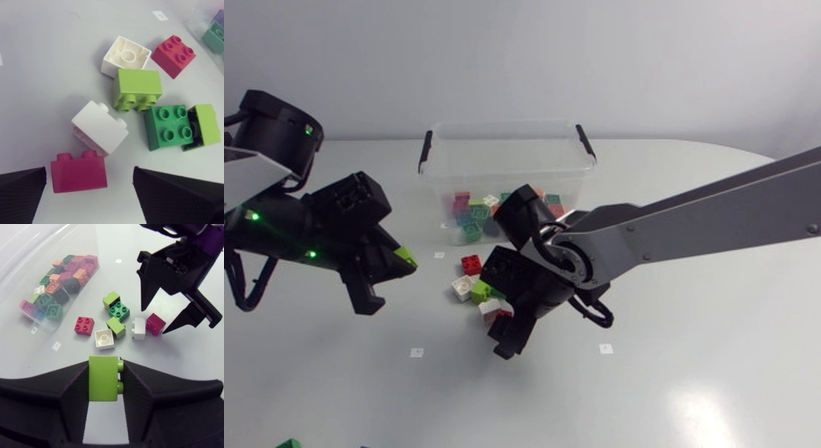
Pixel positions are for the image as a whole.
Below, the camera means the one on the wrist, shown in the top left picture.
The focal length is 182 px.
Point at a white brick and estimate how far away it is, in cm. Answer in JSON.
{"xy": [99, 127], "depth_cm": 11.1}
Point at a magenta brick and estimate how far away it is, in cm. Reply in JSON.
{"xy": [79, 173], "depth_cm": 10.2}
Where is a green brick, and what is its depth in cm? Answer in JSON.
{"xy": [168, 126], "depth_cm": 12.7}
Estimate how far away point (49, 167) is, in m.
0.132
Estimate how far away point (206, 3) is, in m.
0.133
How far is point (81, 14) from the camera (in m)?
0.177
